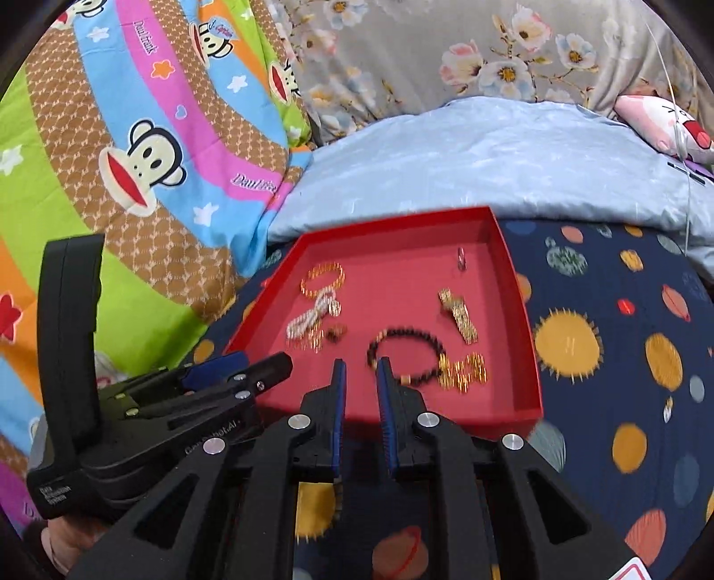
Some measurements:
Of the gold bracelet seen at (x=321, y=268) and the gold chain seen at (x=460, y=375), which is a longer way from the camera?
the gold bracelet
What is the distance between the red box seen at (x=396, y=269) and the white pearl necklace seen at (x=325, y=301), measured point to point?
90 millimetres
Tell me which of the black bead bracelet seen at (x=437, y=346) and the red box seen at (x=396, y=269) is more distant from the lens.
the red box
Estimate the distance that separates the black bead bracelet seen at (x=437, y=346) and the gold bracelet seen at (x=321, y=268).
197 millimetres
